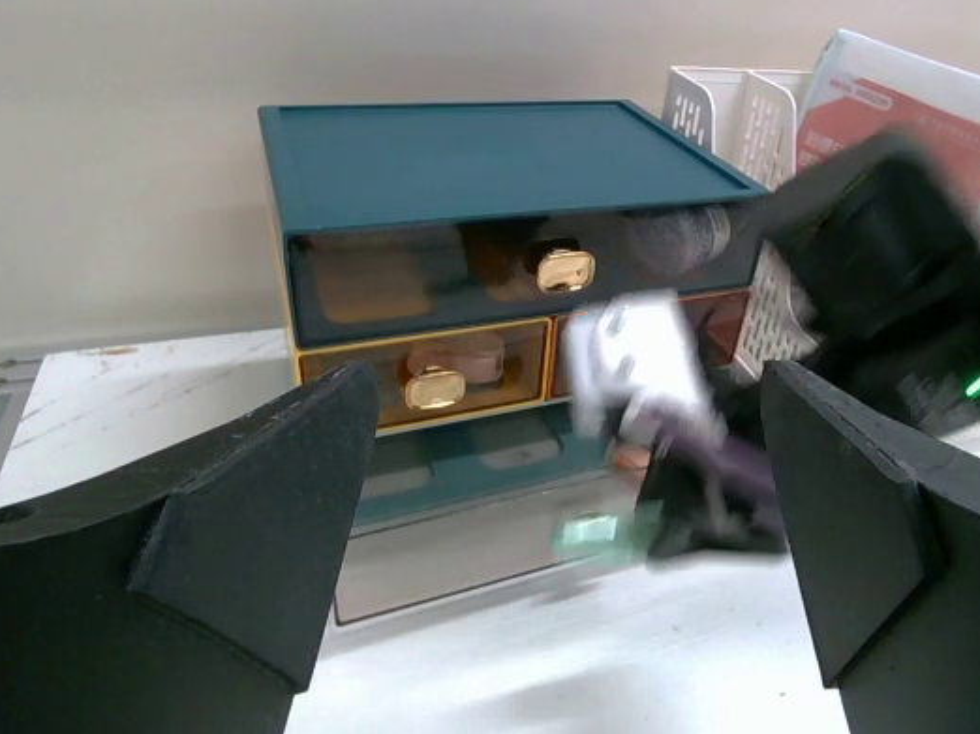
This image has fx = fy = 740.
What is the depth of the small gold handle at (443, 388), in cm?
47.2
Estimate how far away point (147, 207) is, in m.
0.648
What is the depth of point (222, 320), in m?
0.725
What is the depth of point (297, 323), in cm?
41.3
